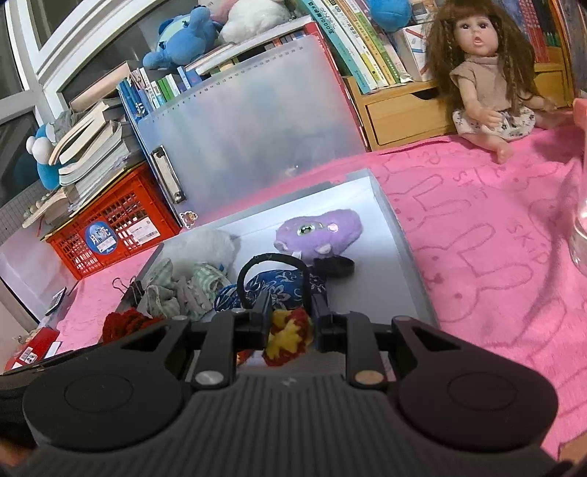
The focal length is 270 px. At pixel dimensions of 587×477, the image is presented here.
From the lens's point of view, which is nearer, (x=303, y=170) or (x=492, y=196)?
(x=492, y=196)

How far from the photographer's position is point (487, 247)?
6.98 inches

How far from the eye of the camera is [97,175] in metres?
0.40

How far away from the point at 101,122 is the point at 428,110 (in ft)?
1.77

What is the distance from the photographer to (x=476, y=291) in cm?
15.3

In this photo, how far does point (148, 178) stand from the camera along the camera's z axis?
0.44 m

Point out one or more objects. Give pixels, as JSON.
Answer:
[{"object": "glass", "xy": [582, 220]}]

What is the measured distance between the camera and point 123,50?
1.700ft

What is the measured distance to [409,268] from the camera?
17.5 cm

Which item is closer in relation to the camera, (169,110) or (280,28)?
(280,28)

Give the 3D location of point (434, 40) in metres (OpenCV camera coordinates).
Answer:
(0.211, -0.281, 0.282)

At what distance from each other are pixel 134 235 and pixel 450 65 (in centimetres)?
61.9

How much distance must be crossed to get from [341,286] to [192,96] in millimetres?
359

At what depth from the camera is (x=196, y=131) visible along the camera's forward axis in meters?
0.39

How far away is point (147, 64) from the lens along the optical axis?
0.37m

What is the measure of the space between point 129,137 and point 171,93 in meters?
0.10

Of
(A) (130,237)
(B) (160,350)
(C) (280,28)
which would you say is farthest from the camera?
(A) (130,237)

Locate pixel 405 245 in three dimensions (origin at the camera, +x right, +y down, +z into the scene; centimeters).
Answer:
(7.9, 0.8, 17.6)
